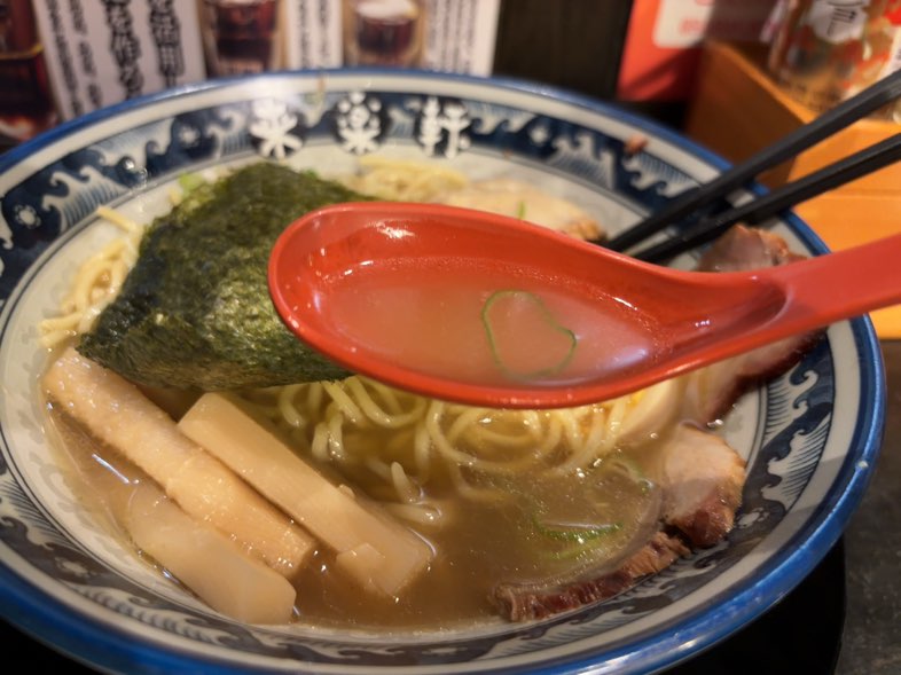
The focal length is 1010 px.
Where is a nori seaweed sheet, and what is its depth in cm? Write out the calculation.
Pixel: (213, 289)
Opposite edges: (145, 383), (307, 172)
Span in pixels = sqrt((307 - 145)^2 + (383 - 172)^2) = 266 px
True span ≈ 6.5 cm
Depth = focal length * true span / span in pixels = 1010 * 6.5 / 266 = 24.7 cm
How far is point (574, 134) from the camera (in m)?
0.315
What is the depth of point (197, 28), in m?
0.316
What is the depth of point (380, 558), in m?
0.228
